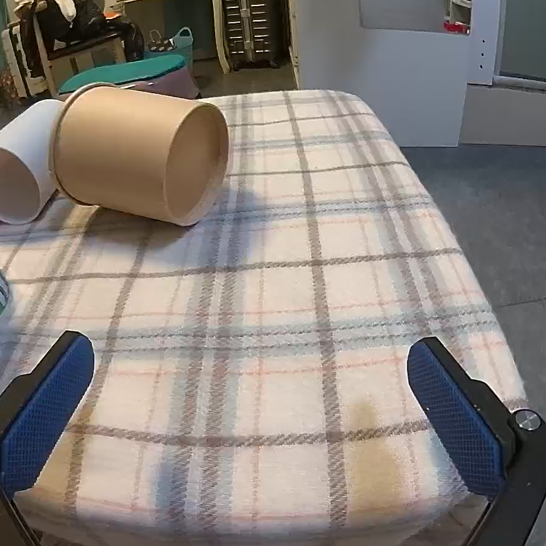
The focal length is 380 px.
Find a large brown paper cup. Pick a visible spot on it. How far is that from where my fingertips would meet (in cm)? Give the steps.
Where the fingertips would meet: at (255, 331), depth ≈ 12.9 cm
Large brown paper cup: at (145, 154), depth ≈ 18.9 cm
Forward = object depth − fingertip depth = 18.9 − 12.9 = 6.0 cm
Right of the fingertips ≈ -5.7 cm
Down from the fingertips ≈ -7.4 cm
Total distance = √(forward² + right² + down²) = √(6.0² + (-5.7)² + (-7.4)²) = 11.1 cm
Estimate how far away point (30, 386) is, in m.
0.075
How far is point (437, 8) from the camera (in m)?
1.220
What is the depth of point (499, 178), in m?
1.114
